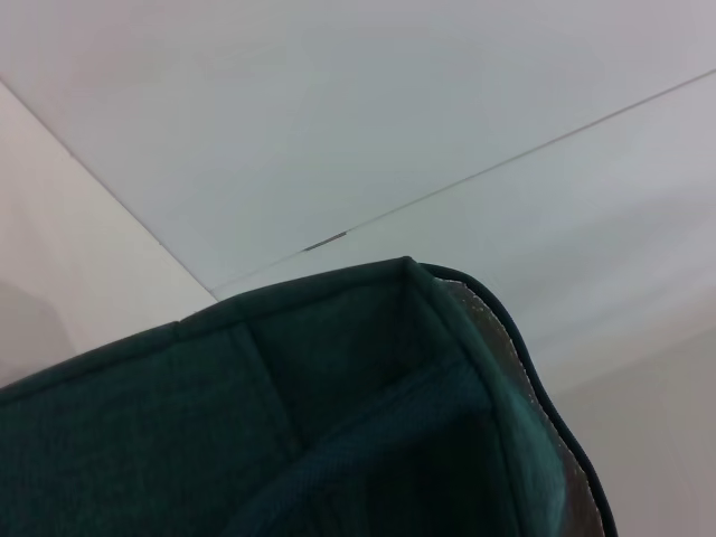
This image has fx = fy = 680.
Point (105, 48) is how far from the camera? No need to be exact. Answer: ~393 millimetres
From where the camera is, is point (323, 153) the more distant one compared to point (509, 172)? (yes/no) Answer: no
Compare the depth of point (624, 416) and point (182, 103); which is closer to the camera? Answer: point (182, 103)
Is the separation between point (469, 60) and the camera under 730 millimetres? (yes/no) Answer: yes
Length of the straight line joining point (509, 172) and point (323, 153)? No need to be exact. Answer: ~213 millimetres
depth from camera for point (616, 298)
No need to be exact. Answer: ~1113 millimetres
